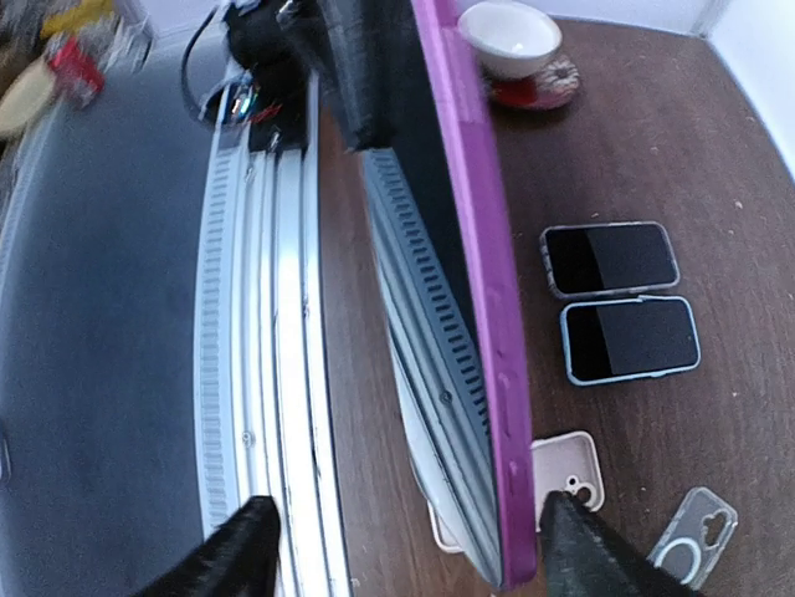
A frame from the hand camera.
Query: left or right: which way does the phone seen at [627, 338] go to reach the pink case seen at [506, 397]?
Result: Left
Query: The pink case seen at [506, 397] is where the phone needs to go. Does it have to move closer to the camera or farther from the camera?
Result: Closer
